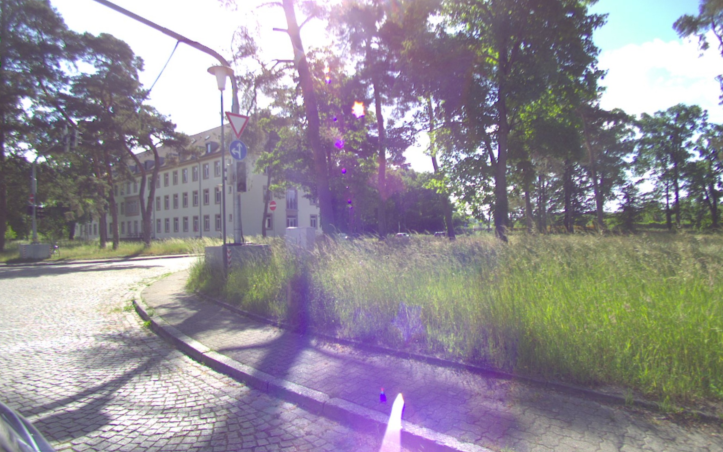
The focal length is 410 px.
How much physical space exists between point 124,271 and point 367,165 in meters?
15.8

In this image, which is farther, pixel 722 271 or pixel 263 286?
pixel 263 286

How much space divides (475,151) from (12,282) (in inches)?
827

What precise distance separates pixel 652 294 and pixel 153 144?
3334cm

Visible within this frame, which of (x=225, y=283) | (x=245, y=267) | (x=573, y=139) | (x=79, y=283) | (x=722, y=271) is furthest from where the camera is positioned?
(x=573, y=139)

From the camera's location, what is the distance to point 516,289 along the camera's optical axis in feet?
15.5

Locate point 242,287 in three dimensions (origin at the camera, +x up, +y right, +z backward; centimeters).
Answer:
(-125, -250, -849)

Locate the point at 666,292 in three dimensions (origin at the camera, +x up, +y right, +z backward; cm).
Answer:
(-61, 287, -391)

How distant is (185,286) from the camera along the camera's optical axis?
1110 centimetres

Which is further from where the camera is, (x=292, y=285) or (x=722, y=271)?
(x=292, y=285)

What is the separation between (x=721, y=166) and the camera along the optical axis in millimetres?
80177

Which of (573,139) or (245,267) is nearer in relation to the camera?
(245,267)

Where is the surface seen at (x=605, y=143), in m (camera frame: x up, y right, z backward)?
(8.23, 25.11, -42.72)

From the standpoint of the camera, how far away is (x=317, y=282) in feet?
21.5

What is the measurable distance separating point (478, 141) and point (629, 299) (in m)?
16.5

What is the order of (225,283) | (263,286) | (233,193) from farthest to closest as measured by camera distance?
(233,193), (225,283), (263,286)

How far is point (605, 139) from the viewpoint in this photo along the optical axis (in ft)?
139

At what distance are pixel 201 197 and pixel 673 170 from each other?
85.9m

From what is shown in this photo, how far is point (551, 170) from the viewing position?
47154 mm

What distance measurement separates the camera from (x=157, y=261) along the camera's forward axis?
23.6 metres

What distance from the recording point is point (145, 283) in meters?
13.4

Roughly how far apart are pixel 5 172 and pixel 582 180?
283 feet

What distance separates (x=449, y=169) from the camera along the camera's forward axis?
20400mm
